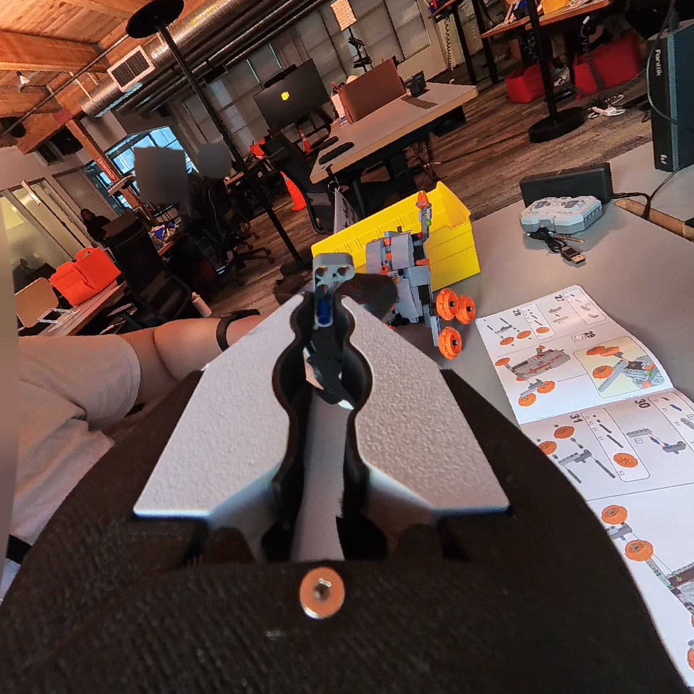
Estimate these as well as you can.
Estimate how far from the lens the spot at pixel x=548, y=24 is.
279.7 cm
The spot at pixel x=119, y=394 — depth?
47.2 cm
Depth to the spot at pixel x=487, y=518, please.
6.6 cm
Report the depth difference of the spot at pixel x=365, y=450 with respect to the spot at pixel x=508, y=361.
-35.7 cm
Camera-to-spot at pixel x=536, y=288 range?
51.4 cm
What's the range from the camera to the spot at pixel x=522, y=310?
48.9 cm
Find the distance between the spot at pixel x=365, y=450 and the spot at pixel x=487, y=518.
2.4 cm
